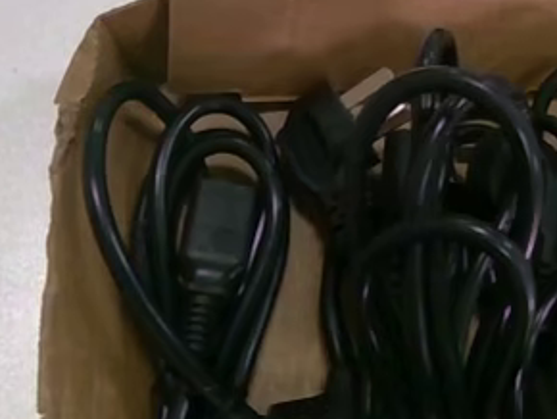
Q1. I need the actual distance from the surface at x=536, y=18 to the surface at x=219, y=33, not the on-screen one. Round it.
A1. 5in.

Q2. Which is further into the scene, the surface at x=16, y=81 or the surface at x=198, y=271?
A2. The surface at x=16, y=81.

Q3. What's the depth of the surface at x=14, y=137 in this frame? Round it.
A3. 11in.

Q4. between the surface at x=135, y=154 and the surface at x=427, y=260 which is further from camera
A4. The surface at x=135, y=154.

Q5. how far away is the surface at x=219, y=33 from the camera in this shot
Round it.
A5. 10in.

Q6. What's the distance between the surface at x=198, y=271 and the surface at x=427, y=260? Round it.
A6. 3in.

